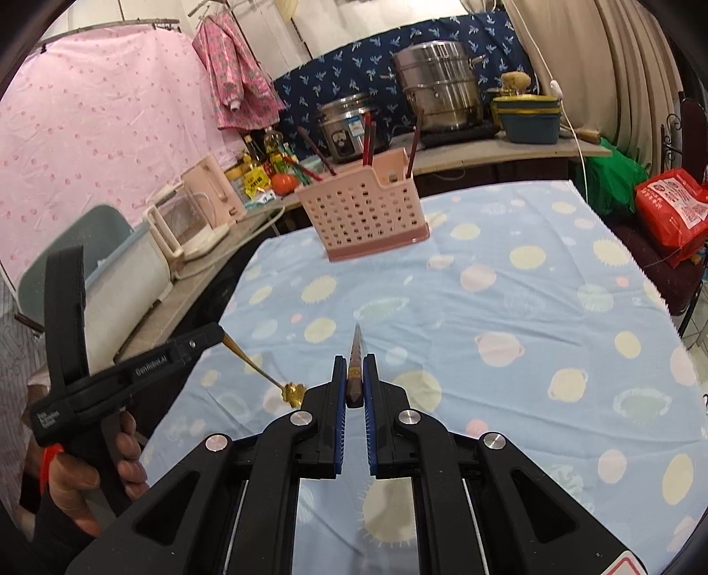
<question>What's the range from the camera to pixel (263, 117)? A rough figure will do. Tell me briefly.</question>
<answer>Close to 106 cm.</answer>
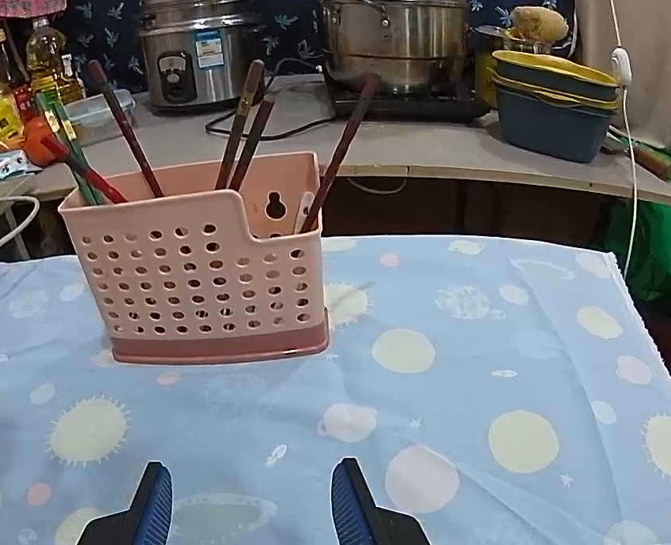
<question>What's the range from the camera to pixel (475, 249)? A rough figure will do. Tell me briefly.</question>
<answer>Close to 52 cm.</answer>
